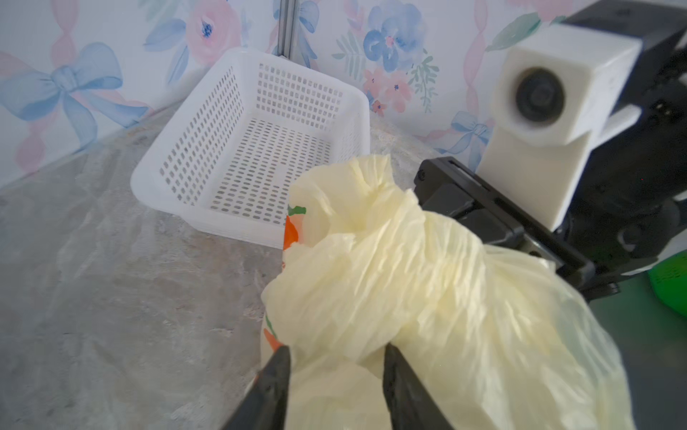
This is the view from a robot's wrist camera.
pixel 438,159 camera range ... 0.159 m
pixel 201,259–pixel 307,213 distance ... 0.279 m
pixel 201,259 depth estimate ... 0.328 m
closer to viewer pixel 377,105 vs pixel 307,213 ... pixel 307,213
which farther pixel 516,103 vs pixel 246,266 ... pixel 246,266
